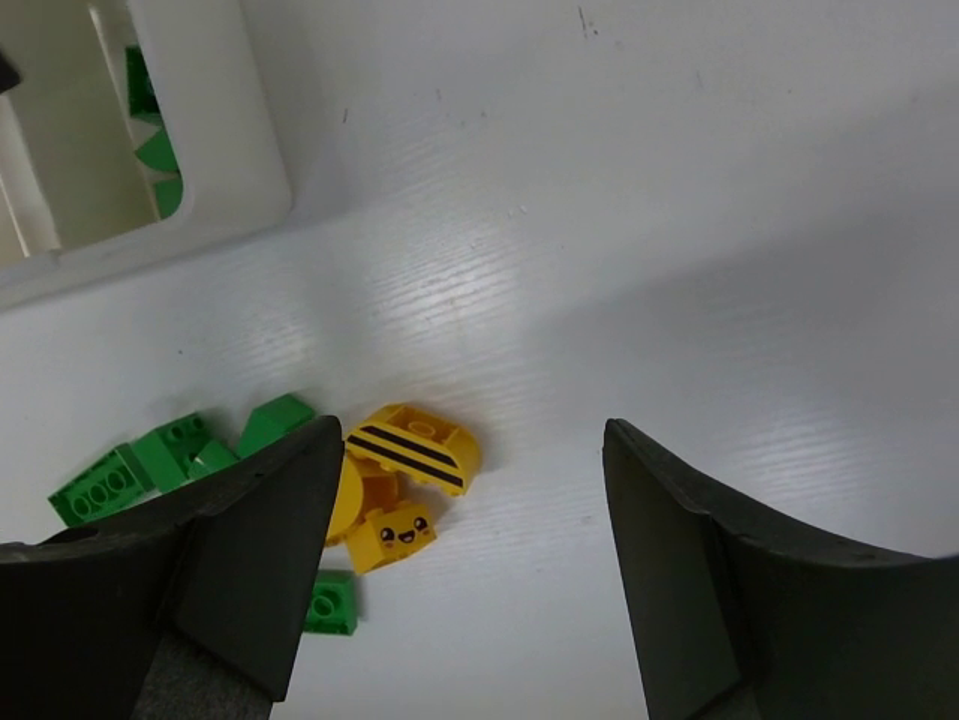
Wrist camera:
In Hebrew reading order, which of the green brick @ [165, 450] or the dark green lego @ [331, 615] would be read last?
the green brick
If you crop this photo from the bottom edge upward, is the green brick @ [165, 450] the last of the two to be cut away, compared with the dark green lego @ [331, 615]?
yes
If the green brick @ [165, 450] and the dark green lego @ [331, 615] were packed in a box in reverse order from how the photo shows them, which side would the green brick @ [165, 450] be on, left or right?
right
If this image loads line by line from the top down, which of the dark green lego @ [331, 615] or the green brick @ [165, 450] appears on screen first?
the green brick
